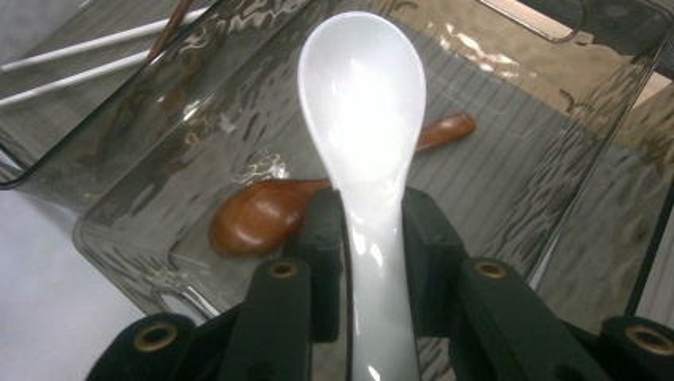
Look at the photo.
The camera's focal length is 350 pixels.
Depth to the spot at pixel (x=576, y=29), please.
About 205 mm.

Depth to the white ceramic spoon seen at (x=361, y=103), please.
About 85 mm.

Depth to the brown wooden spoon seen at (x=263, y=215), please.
About 196 mm.

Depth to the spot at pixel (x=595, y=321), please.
About 138 mm.

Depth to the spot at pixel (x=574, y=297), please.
About 161 mm.

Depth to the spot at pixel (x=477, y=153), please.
About 228 mm.

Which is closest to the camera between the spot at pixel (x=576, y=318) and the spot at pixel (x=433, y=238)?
The spot at pixel (x=433, y=238).

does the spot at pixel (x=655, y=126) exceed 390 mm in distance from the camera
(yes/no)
No.

